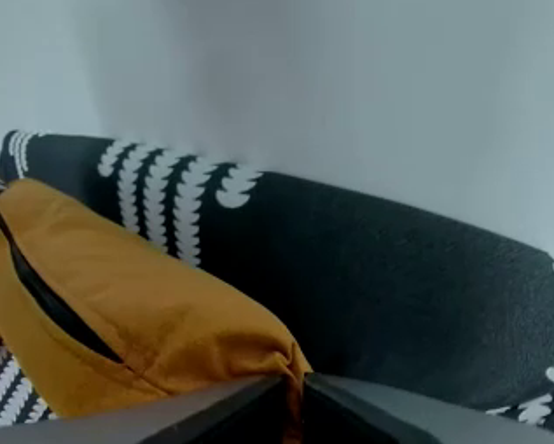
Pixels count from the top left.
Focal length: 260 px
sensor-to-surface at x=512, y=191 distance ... 0.189 m
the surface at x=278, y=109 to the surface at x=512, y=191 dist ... 0.238 m
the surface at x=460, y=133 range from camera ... 0.188 m
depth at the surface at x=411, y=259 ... 0.237 m
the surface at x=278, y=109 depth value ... 0.259 m
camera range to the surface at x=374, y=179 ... 0.257 m
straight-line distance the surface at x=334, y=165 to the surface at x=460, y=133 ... 0.124 m
